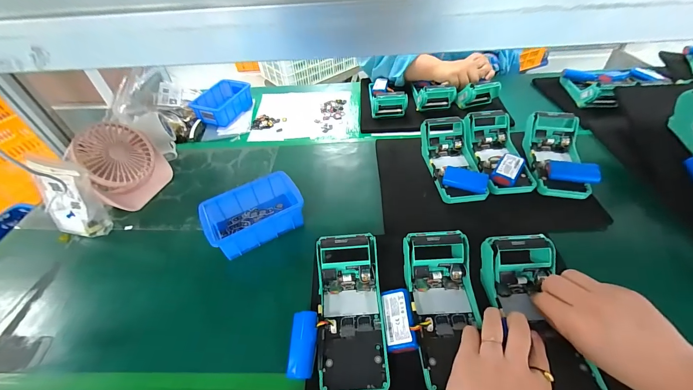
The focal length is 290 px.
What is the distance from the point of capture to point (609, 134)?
23.16 inches

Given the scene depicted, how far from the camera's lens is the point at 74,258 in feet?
1.552

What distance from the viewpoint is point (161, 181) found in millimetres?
566

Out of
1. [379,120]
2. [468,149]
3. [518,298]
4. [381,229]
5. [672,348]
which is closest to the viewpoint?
[672,348]

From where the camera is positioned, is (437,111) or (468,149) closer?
(468,149)

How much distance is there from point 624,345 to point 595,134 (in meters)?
0.525

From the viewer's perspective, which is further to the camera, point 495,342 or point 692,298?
point 692,298

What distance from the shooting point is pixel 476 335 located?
299mm

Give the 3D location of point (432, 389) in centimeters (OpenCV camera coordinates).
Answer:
(8.6, 19.5, 29.4)

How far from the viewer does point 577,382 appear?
0.291 meters

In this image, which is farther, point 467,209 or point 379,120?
point 379,120

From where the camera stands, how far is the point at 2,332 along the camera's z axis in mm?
392

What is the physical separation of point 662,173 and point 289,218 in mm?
618

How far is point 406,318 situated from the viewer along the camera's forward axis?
333 millimetres

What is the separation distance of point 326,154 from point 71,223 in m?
0.452

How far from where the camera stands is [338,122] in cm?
72.0

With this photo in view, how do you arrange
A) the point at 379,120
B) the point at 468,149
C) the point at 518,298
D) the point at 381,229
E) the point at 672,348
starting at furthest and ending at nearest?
1. the point at 379,120
2. the point at 468,149
3. the point at 381,229
4. the point at 518,298
5. the point at 672,348

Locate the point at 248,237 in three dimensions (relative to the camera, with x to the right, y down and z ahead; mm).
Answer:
(-148, 64, 441)

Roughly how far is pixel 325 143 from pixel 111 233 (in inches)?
16.86

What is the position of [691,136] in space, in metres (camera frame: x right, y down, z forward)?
(0.552, -0.094, 0.469)

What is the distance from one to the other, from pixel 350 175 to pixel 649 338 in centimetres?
43.6

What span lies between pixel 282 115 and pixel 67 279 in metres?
0.528

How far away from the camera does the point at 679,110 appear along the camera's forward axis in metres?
0.482
